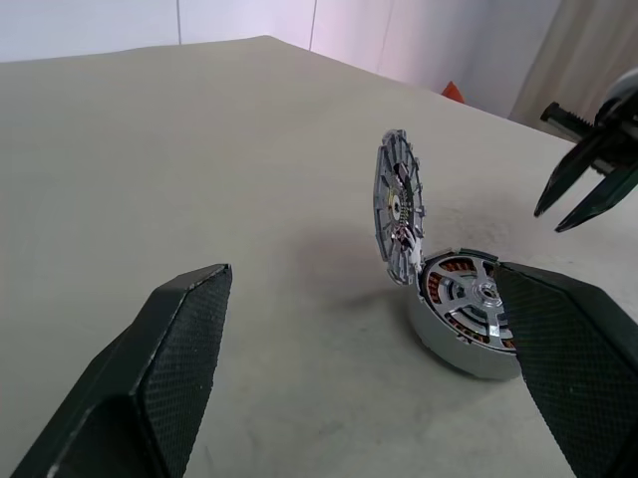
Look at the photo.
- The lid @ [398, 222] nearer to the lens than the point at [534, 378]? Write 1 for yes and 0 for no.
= 0
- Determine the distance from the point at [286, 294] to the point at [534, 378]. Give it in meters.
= 0.182
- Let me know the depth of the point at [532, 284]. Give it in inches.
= 3.3
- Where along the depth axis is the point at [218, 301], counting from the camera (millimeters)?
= 94
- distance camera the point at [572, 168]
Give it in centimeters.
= 27.5
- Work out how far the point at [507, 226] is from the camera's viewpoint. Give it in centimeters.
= 36.7
